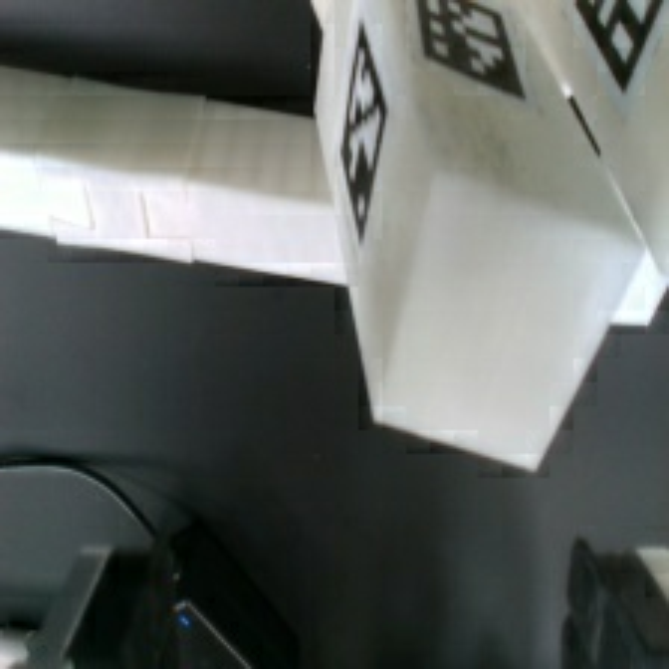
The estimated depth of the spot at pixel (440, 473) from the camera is 10.8in.
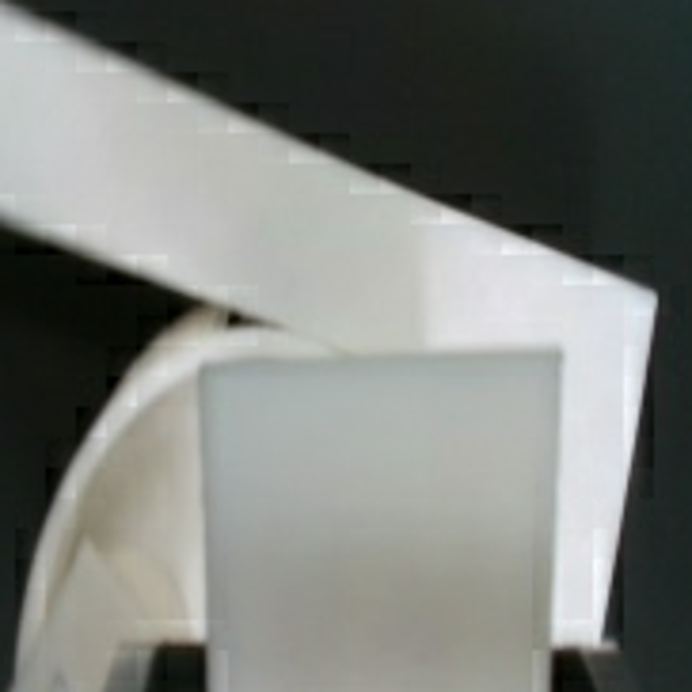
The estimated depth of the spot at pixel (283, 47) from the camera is 5.7in.
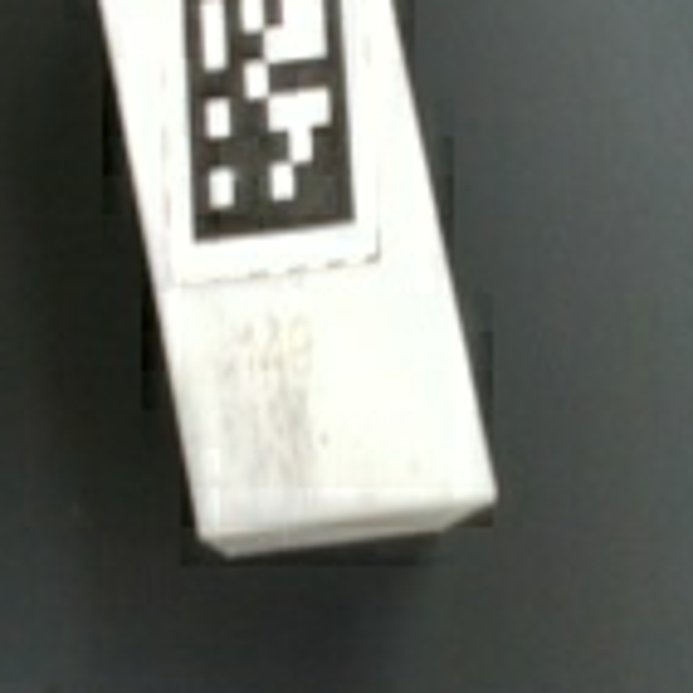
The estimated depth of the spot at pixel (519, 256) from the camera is 5.1in.
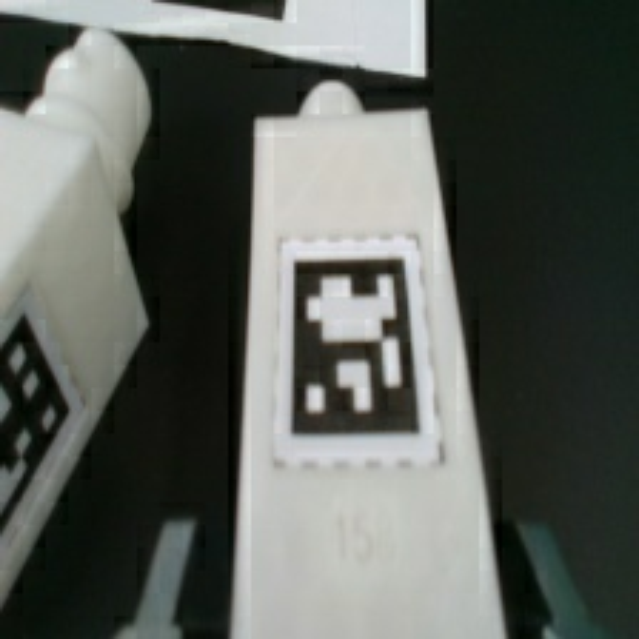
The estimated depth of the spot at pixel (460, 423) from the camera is 2.8in.
